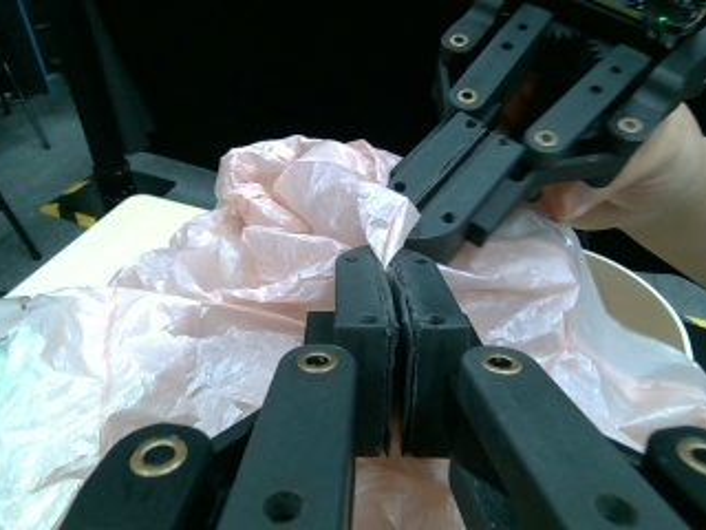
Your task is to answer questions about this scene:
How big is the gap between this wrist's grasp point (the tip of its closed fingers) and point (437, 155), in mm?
37

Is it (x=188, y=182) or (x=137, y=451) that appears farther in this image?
(x=188, y=182)

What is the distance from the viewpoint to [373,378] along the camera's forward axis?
80mm

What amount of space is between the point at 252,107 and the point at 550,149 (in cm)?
141.6

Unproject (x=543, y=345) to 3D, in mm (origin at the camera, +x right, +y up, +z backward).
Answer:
(46, -19, -115)

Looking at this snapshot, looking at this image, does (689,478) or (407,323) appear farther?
(407,323)

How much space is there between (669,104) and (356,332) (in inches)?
4.37

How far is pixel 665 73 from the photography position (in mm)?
128

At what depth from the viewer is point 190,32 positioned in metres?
1.332

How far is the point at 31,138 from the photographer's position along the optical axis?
6.734ft

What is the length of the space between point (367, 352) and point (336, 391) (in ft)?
0.050

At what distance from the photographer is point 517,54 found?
0.142 meters

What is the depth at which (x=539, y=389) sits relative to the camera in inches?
2.54

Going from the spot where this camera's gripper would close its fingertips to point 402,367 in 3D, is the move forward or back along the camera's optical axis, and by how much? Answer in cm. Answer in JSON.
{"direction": "back", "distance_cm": 3.1}

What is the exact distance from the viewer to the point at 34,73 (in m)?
2.132

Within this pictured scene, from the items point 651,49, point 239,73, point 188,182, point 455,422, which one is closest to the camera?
point 455,422

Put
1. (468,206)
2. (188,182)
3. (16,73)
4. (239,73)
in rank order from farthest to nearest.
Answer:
1. (16,73)
2. (188,182)
3. (239,73)
4. (468,206)

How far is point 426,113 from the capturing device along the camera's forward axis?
1.220 meters

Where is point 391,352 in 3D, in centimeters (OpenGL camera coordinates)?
(0.6, -1.5, -8.1)

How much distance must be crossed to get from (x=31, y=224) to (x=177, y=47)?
32.24 inches

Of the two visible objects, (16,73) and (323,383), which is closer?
(323,383)

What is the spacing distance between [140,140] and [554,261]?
178.5 centimetres

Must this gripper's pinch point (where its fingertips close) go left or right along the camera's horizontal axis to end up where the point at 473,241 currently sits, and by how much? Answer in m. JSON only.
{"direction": "right", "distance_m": 0.023}

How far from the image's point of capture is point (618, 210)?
219 millimetres

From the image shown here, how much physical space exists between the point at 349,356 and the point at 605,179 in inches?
4.11

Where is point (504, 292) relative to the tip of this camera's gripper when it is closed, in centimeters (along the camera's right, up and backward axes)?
(3.1, 0.1, -0.7)

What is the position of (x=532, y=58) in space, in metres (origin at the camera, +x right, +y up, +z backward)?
(0.057, 0.066, -0.153)
